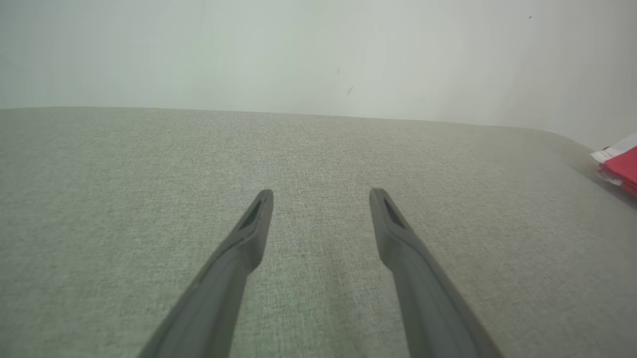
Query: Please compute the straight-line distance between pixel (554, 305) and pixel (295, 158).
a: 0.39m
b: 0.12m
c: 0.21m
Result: c
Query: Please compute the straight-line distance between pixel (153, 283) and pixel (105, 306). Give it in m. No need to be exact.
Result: 0.02m.
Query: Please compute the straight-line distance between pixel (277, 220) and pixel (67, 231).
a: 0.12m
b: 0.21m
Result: a
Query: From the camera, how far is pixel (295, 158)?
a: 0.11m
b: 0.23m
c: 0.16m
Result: b
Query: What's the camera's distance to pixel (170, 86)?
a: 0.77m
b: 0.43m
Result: b
